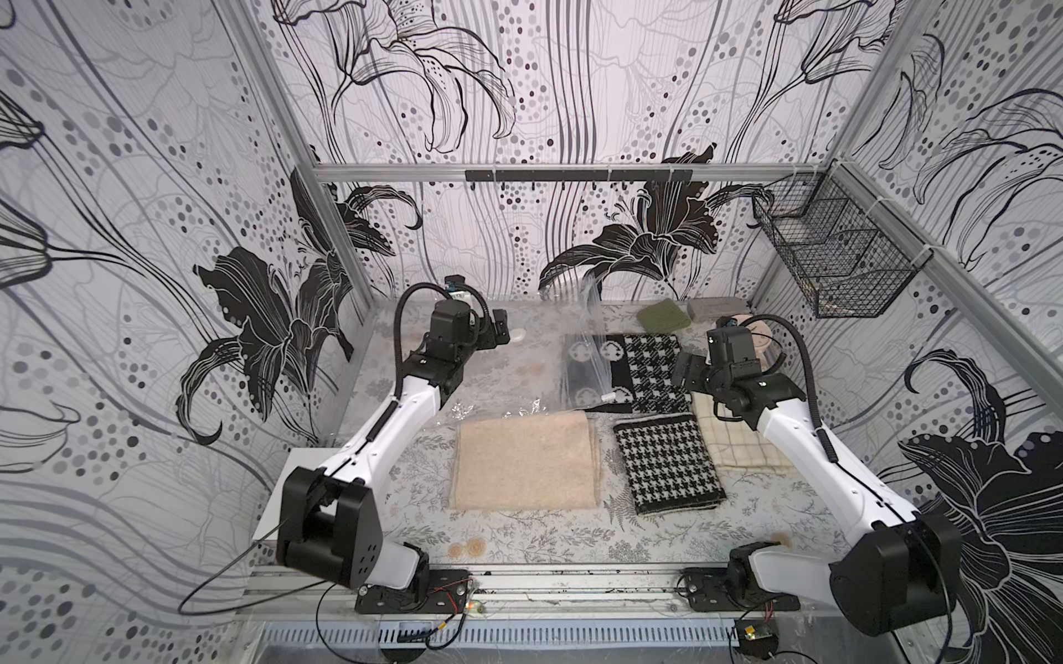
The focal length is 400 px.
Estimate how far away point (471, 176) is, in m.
0.917
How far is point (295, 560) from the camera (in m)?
0.437
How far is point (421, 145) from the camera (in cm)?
90.1
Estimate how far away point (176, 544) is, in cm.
62.4
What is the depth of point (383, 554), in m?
0.553
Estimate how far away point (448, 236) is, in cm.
109.6
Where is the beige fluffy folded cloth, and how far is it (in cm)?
(519, 461), 88.7 cm
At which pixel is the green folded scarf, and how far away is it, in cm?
(663, 316), 115.3 cm
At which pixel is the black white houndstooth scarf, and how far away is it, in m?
(669, 466), 0.868 m
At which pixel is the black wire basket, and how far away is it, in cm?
(844, 247), 90.3 cm
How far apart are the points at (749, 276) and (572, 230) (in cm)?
55.7
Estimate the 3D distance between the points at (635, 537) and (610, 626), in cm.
16.1
